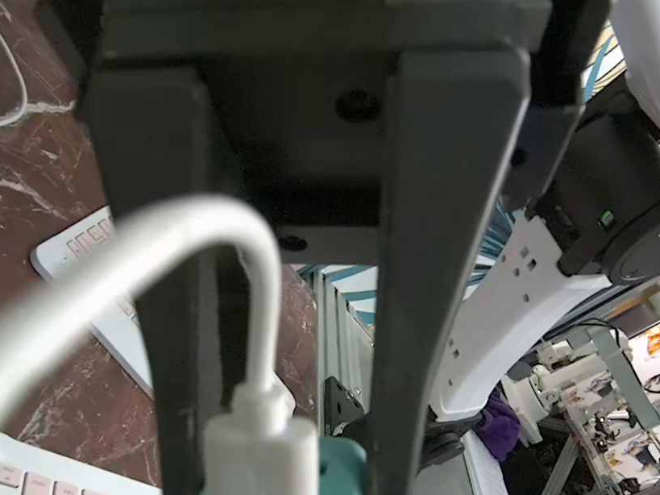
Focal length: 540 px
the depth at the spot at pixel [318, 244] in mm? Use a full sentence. In this image, the depth of the spot at pixel [318, 244] is roughly 134 millimeters.
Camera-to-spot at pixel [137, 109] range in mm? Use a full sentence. The spot at pixel [137, 109] has a depth from the camera of 89 millimeters.
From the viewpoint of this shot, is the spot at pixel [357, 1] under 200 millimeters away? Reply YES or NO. YES
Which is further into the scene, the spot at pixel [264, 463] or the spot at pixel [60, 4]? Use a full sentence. Looking at the spot at pixel [264, 463] and the spot at pixel [60, 4], the one further back is the spot at pixel [60, 4].
